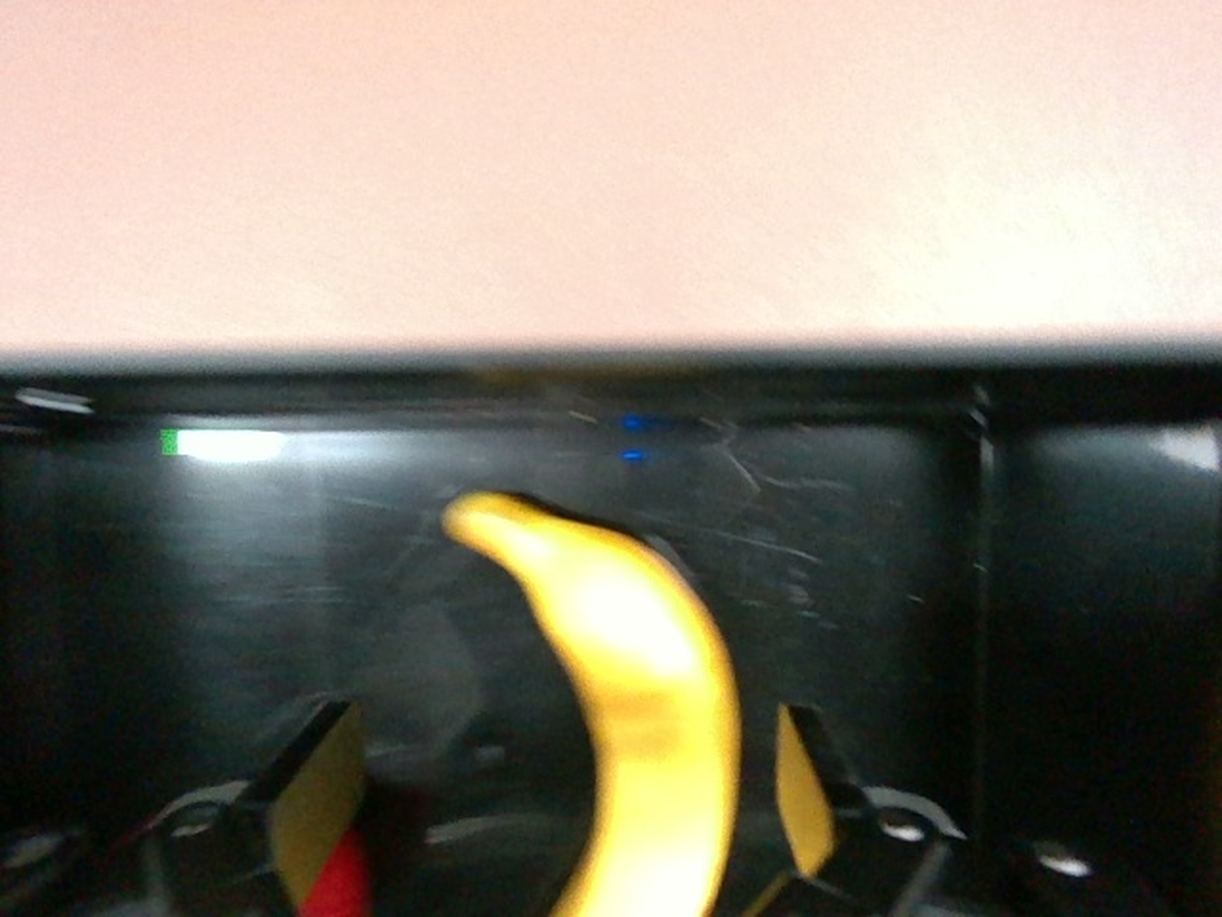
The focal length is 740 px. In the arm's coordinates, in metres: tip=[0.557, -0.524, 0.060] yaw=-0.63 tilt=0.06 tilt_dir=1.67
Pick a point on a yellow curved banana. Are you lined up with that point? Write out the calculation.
Yellow curved banana: at (634, 639)
Going straight down, the gripper lands at: (584, 692)
Error right in the image ≈ 0.014 m
Error up in the image ≈ 0.015 m
Image right, in the arm's axes = (cos(yaw), sin(yaw)) = (cos(-0.63), sin(-0.63)) = (0.808, -0.589)
Image up, in the arm's axes = (-sin(yaw), cos(yaw)) = (0.589, 0.808)
Move = error right × image right + error up × image up = 0.014 × (0.808, -0.589) + 0.015 × (0.589, 0.808) = (0.020, 0.004) m
New position = tip + move = (0.557, -0.524) + (0.020, 0.004) = (0.577, -0.520) m
Distance to move = √(0.020² + 0.004²) = 0.02040 m
Lined up (within 0.02 m)? 0.02040 ≥ 0.02, so no
